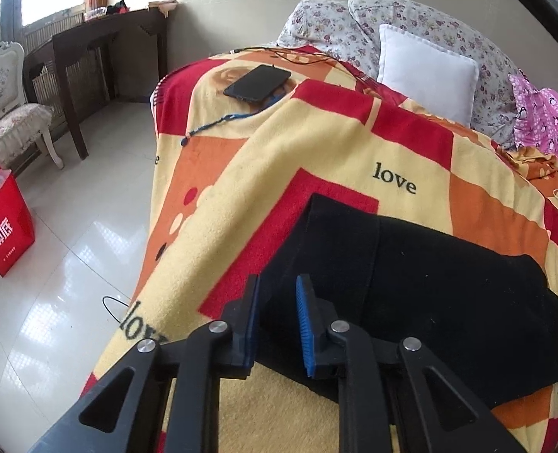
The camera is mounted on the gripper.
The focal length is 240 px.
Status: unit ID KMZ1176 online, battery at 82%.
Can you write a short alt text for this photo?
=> A robot gripper reaches over a bed with a colourful patterned cover and dark clothing laid out on it.
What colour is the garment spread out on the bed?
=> Black
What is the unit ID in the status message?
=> The unit ID is KMZ1176.
The spot at 426,71 — depth? Measure in cm. Just the number.
=> 54.0
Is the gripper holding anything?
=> No, its jaws are open and don't appear to be gripping anything.
Next, the distance between the spot at 426,71 and the black phone at 257,83. Measure in cm. Just the number.
=> 58.6
How far away does the black phone at 257,83 sit from the point where this was shot? Measure in cm. Just the number.
=> 38.9
